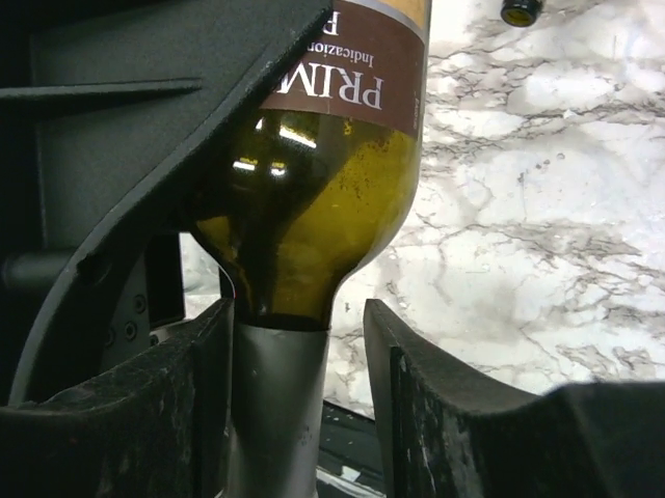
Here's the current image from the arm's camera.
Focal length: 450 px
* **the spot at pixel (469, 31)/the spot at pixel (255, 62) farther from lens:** The spot at pixel (469, 31).
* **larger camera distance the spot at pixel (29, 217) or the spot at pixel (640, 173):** The spot at pixel (640, 173).
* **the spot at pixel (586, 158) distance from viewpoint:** 38.5 centimetres.
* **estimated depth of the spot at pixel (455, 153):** 41.7 centimetres.
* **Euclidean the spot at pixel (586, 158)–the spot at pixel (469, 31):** 15.7 centimetres.
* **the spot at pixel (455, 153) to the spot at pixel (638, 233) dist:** 16.2 centimetres.
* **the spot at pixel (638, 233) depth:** 36.9 centimetres.
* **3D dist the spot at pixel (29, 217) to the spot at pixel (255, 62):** 6.3 centimetres.
